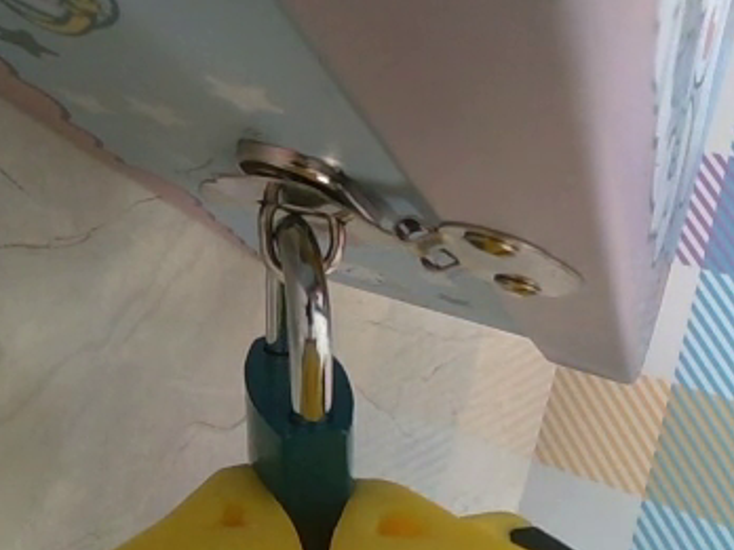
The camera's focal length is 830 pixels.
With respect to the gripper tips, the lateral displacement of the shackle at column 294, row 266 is 0.3 cm to the left.
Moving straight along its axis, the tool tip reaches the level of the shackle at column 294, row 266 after 0.6 cm.
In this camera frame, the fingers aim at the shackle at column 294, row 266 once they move up.
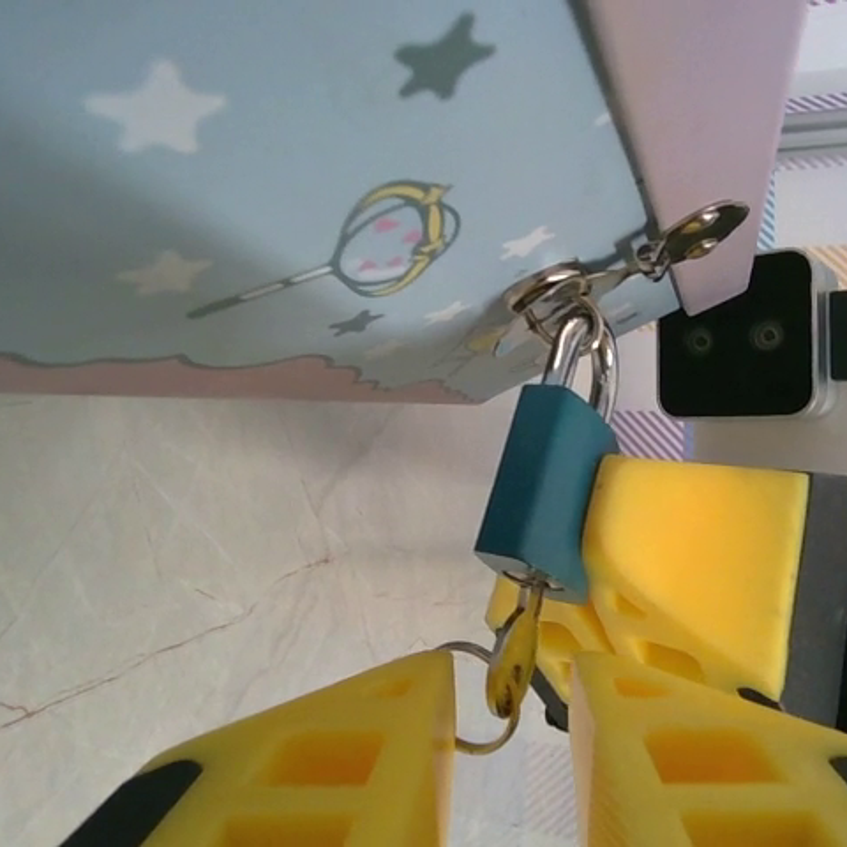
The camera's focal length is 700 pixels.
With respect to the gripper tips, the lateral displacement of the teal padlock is 0.4 cm to the right.
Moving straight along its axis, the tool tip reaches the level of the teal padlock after 0.7 cm.
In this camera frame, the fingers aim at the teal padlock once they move up.
